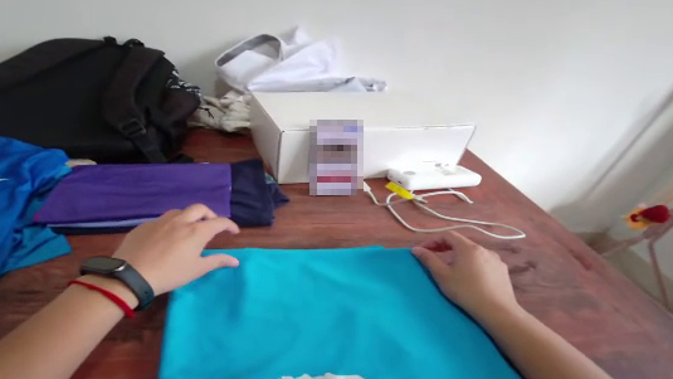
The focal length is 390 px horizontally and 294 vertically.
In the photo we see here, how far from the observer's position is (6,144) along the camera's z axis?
52.8 cm

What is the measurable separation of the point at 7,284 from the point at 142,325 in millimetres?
176

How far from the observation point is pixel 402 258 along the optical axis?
481mm

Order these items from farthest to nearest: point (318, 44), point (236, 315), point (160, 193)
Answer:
1. point (318, 44)
2. point (160, 193)
3. point (236, 315)

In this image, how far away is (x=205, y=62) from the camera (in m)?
0.944

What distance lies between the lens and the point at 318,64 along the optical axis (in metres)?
0.875

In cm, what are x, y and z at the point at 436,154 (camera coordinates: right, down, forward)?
(17.2, -8.0, 70.5)

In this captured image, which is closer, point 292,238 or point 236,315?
point 236,315

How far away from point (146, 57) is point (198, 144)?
0.849ft

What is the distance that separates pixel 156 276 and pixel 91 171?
1.079ft

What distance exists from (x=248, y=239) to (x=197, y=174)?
167mm

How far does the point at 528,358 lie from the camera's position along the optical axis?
1.159 feet

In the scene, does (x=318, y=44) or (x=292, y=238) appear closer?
(x=292, y=238)

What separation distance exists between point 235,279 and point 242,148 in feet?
1.451

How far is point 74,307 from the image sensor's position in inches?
10.64

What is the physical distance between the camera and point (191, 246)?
35.3 cm

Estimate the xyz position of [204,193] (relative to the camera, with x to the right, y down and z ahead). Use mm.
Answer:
(-189, 8, 535)

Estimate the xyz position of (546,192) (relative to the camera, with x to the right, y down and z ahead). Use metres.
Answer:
(0.772, 0.012, 1.535)

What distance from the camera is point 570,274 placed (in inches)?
20.73

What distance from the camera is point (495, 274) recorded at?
42.6 centimetres

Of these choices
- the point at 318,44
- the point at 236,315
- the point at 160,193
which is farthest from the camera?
the point at 318,44

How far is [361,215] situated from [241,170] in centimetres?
21.2

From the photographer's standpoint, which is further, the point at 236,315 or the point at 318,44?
the point at 318,44
